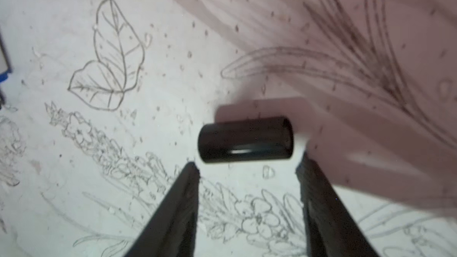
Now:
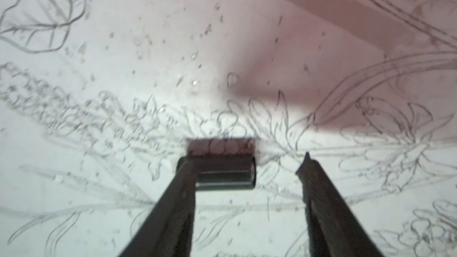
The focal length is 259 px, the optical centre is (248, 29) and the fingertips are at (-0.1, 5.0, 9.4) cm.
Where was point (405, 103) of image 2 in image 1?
out of view
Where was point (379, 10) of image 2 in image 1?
[440, 144]
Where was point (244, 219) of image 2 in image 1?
out of view
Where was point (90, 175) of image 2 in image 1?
[137, 216]
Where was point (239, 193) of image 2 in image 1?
out of view
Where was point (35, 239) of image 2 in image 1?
[93, 250]
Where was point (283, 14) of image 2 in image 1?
[324, 124]
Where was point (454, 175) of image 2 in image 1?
out of view
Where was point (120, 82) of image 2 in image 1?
[164, 149]
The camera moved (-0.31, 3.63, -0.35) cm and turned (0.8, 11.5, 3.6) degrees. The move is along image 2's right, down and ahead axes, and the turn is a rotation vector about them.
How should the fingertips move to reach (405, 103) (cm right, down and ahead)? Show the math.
Same point in image 1: out of view, so can't triangulate
Depth by eye ≈ 10.0 cm
Right of the camera ≈ 6.1 cm
Down from the camera ≈ 2.7 cm
From the fingertips = (right, down, depth) − fingertips = (6.1, 2.7, 10.0) − (-0.1, 5.0, 9.4) = (6.2, -2.3, 0.6) cm
If I closed now, would that point be between the fingertips? no
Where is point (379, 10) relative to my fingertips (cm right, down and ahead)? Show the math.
Same point in image 1: (440, 144)
Lens distortion: small
Corrected for the turn = (440, 144) rotated by (-0.8, -11.5, -3.6) degrees = (376, 125)
Shift in y = 125 − 10 = 115 px
Pixels from centre = 125 − 29 = 96 px
Depth = (focal length × move down − pixels from centre × move ahead) ÷ shift = (259 × 3.63 − 96 × (-0.35)) ÷ 115 = (940.17 − (-33.6)) ÷ 115 = 973.77 ÷ 115 = 8.5 cm
Right of the camera = (x − centre x) × depth ÷ focal length = (379 − 248) × 8.5 ÷ 259 = 4.3 cm
Down from the camera = (y − centre y) × depth ÷ focal length = (10 − 29) × 8.5 ÷ 259 = -0.6 cm
From the fingertips = (right, down, depth) − fingertips = (4.3, -0.6, 8.5) − (-0.1, 5.0, 9.4) = (4.4, -5.6, -0.9) cm
If I closed now, would that point be between the fingertips? no
